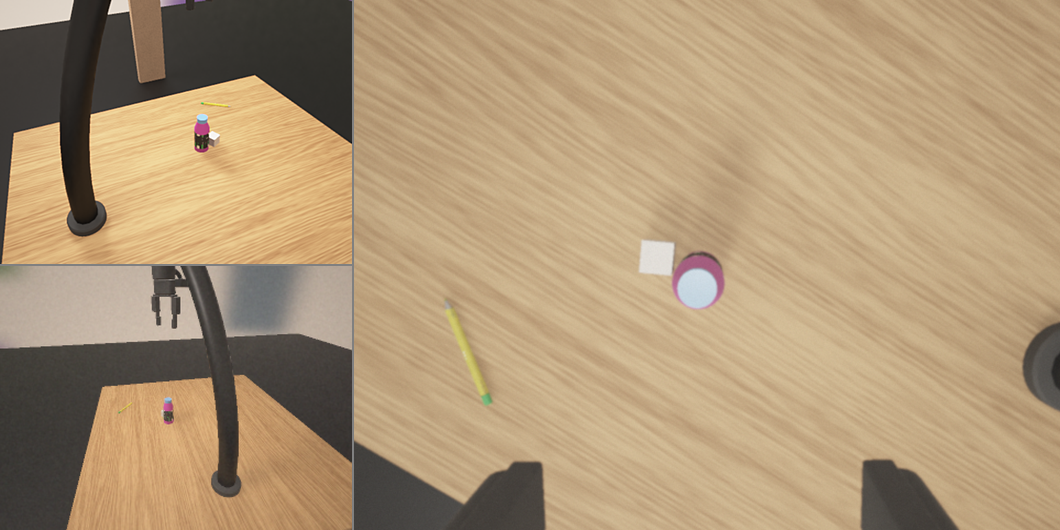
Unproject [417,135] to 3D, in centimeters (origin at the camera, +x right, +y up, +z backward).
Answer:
(-27.5, 12.3, -52.2)

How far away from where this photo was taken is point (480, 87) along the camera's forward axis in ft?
1.697

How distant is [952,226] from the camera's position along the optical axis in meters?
0.525

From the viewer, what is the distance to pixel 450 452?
0.549m

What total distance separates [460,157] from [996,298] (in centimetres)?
54.0

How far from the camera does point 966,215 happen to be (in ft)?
1.719

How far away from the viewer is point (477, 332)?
53.8 centimetres

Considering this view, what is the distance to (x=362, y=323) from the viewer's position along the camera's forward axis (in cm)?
53.8

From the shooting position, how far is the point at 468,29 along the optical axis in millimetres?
513

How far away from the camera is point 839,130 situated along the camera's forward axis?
518 mm

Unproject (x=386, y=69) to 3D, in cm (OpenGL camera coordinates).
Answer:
(-30.1, 18.4, -51.6)

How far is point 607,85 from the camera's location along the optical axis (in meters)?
0.516

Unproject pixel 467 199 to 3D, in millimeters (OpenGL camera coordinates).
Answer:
(-231, 63, -527)

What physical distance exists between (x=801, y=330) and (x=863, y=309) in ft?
0.213

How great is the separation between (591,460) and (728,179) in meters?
0.315

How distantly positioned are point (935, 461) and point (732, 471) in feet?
0.682

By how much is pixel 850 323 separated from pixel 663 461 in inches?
9.28

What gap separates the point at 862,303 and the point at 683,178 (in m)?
0.214
